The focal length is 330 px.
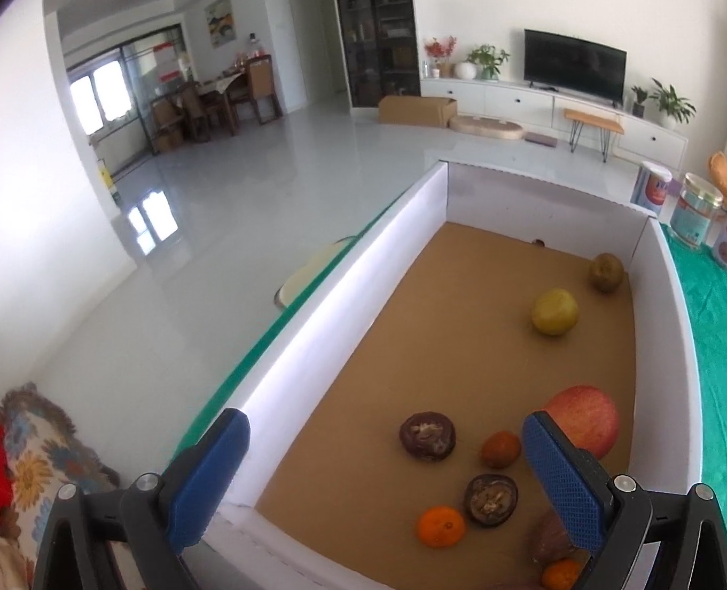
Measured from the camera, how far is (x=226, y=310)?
1291mm

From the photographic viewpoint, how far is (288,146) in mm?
2617

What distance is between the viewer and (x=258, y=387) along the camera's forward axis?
0.192 meters

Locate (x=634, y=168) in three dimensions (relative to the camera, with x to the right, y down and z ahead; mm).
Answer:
(2076, -1046, 1778)

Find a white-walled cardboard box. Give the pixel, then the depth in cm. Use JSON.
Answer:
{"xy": [345, 296], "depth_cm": 26.7}

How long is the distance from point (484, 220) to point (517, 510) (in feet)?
1.153

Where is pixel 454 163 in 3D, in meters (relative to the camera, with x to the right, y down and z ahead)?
(0.113, -0.169, 0.386)

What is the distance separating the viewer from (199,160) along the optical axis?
9.740ft

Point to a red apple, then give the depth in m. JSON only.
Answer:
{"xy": [586, 424], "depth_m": 0.166}

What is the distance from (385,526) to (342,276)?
192 mm

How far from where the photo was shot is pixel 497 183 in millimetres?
373

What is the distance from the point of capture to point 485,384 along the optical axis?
26.8cm

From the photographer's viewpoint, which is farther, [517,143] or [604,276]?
[517,143]

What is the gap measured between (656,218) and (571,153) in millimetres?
2257

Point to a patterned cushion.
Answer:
[41, 472]

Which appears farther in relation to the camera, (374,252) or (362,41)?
(362,41)

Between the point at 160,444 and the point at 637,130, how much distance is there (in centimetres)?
341.6

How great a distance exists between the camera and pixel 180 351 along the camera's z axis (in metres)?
1.165

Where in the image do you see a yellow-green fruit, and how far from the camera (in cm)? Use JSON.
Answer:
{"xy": [555, 312], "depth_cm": 27.3}

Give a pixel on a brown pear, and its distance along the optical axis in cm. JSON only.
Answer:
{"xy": [606, 273], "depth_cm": 30.3}

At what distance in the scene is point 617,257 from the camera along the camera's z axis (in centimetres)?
33.4

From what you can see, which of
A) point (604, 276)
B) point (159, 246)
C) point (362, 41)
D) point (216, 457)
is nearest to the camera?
point (216, 457)
